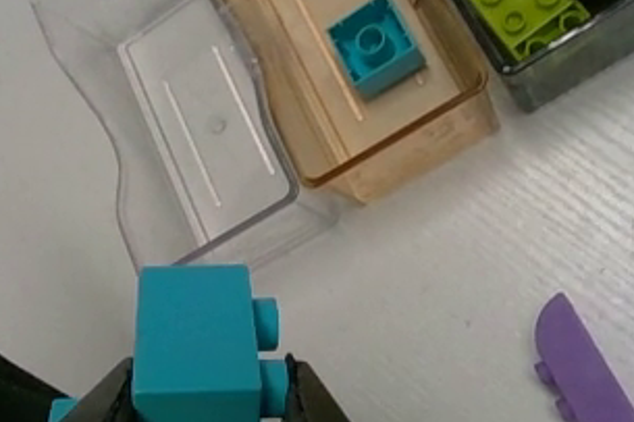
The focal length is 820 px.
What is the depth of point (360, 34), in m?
0.36
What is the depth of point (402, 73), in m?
0.36
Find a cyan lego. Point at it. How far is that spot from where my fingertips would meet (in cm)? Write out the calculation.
Where the fingertips would meet: pixel (217, 379), depth ≈ 14.9 cm
Cyan lego: pixel (379, 53), depth ≈ 35.8 cm
Ahead = object depth - fingertip depth = 35.8 - 14.9 = 20.9 cm
Right of the fingertips ≈ 6.2 cm
Down from the fingertips ≈ -12.0 cm
Straight-line distance = √(ahead² + right² + down²) = √(20.9² + 6.2² + (-12.0)²) = 24.9 cm
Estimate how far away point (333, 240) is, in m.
0.38
